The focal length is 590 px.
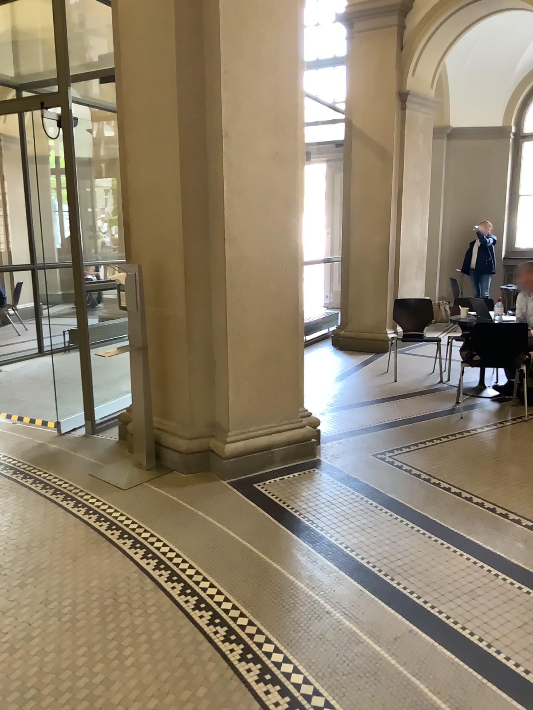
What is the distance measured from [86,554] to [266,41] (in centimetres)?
299

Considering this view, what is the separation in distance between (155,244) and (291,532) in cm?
199

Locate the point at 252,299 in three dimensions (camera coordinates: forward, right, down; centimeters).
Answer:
(372, -9, -34)

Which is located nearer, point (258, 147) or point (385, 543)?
point (385, 543)

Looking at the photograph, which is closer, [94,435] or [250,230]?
[250,230]

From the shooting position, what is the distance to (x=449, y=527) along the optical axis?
3109 millimetres

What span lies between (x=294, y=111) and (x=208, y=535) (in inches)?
99.7

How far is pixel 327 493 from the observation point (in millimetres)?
3512

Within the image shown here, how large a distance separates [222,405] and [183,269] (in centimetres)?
90

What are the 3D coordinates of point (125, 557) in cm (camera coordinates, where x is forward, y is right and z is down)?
(283, -68, 98)

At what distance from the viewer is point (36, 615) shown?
7.88 feet

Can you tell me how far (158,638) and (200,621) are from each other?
18 cm

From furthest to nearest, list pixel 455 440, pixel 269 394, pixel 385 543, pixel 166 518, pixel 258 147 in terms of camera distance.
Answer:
1. pixel 455 440
2. pixel 269 394
3. pixel 258 147
4. pixel 166 518
5. pixel 385 543

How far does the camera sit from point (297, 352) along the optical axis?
398 cm

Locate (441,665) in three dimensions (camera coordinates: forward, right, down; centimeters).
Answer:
(212, 62, 112)

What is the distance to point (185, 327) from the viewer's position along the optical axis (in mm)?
3812

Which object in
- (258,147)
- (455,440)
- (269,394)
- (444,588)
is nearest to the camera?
(444,588)

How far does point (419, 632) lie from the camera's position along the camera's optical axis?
229cm

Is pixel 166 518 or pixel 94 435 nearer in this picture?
pixel 166 518

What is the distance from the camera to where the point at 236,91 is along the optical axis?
3.44 metres

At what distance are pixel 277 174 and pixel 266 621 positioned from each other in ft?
8.28

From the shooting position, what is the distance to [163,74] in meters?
3.56

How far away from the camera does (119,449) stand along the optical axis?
168 inches
